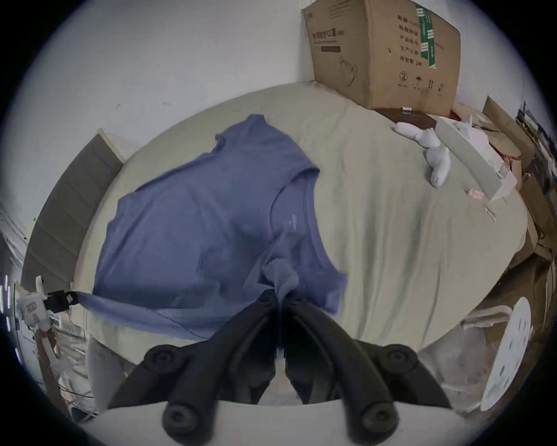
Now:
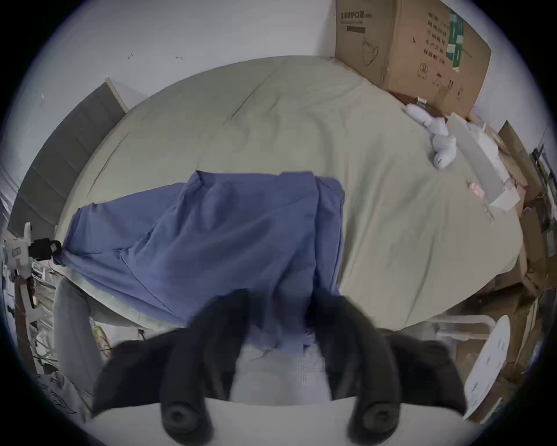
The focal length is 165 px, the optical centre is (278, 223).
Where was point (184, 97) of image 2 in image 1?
[179, 149]
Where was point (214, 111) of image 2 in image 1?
[214, 168]
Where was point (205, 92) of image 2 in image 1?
[200, 143]
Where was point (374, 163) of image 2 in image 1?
[378, 206]
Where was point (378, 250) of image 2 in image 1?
[392, 294]
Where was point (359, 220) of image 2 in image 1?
[372, 272]
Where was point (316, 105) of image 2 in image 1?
[312, 149]
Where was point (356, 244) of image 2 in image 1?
[372, 295]
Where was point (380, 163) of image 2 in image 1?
[384, 204]
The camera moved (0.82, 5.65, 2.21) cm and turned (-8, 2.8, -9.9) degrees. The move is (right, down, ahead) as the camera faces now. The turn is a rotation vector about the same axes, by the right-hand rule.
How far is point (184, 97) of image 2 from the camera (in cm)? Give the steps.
Match in image 1: (179, 149)
Lens distortion: too large to triangulate
Depth ≈ 42.3 cm
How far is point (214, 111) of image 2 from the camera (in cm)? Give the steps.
Match in image 1: (214, 168)
Lens distortion: too large to triangulate
Depth ≈ 30.9 cm
